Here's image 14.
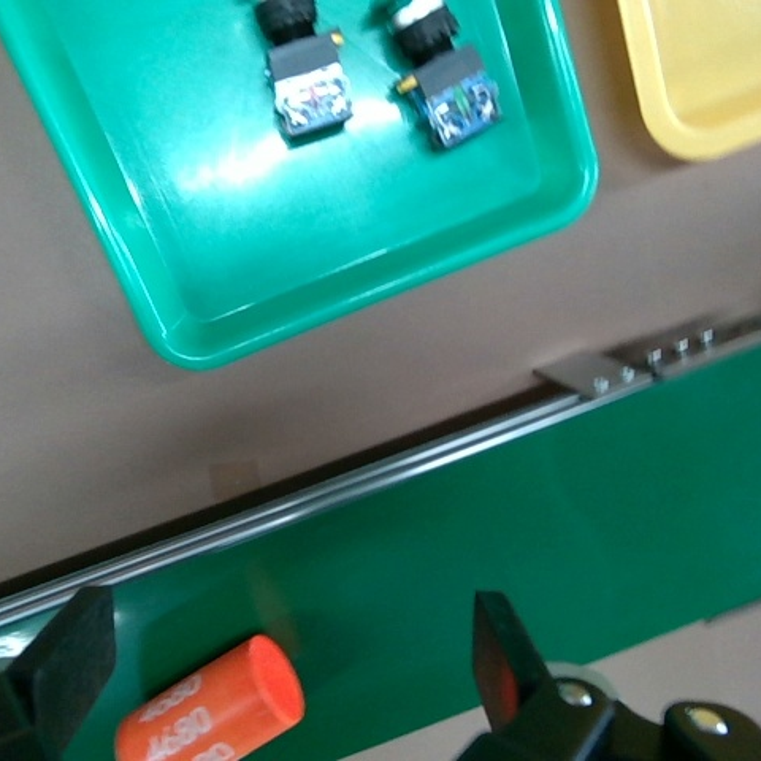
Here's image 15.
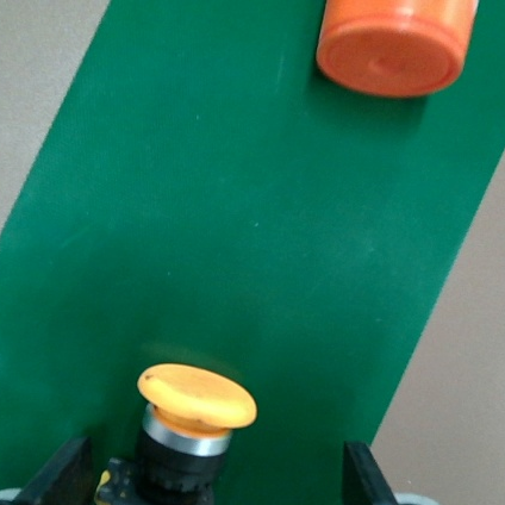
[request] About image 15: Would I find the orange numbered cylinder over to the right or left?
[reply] right
